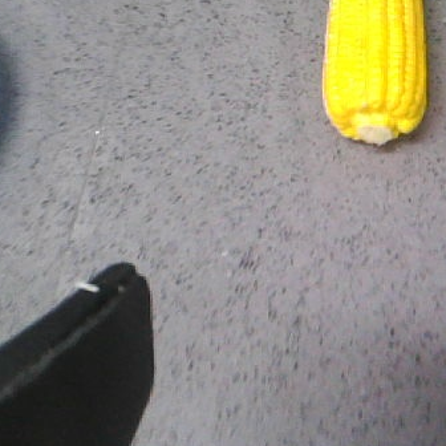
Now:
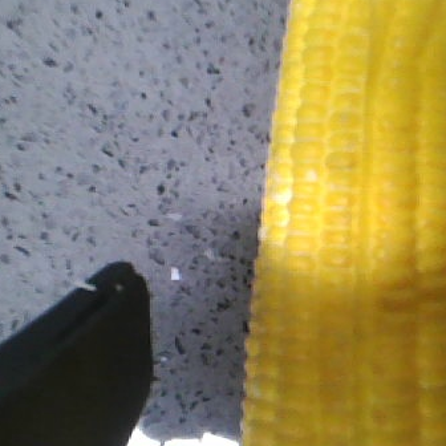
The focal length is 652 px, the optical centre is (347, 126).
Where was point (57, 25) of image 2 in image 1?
out of view
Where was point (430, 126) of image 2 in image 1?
out of view
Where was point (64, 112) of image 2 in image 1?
out of view
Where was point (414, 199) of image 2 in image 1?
out of view
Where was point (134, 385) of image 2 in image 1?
on the gripper
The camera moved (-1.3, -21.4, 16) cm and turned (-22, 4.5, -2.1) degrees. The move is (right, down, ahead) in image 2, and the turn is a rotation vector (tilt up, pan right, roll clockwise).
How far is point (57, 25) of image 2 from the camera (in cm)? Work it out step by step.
In image 1: out of view, so can't triangulate
Estimated depth ≈ 16.7 cm
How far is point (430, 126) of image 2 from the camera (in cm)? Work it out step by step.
In image 1: out of view, so can't triangulate
Estimated depth ≈ 12.8 cm
